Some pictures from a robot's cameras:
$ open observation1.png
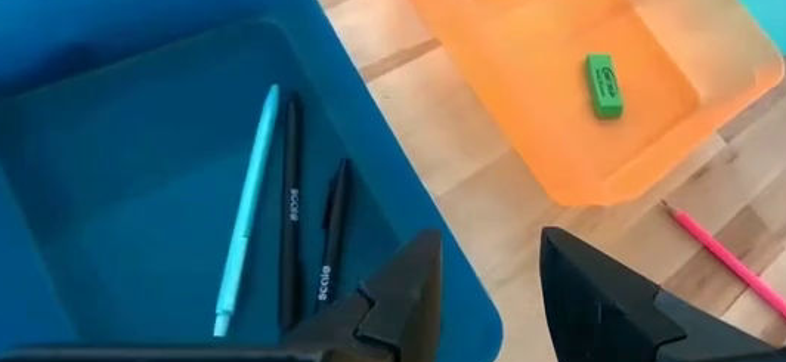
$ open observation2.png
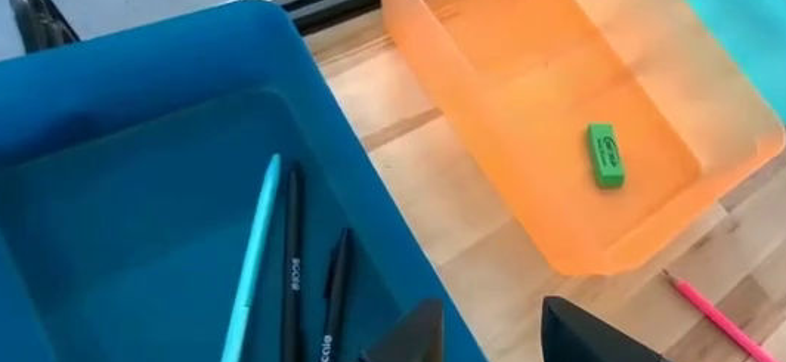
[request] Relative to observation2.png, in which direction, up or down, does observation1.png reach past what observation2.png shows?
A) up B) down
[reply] B)
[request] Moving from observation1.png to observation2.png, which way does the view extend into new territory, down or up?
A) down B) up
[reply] B)
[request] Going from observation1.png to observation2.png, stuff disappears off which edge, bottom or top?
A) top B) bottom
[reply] B)
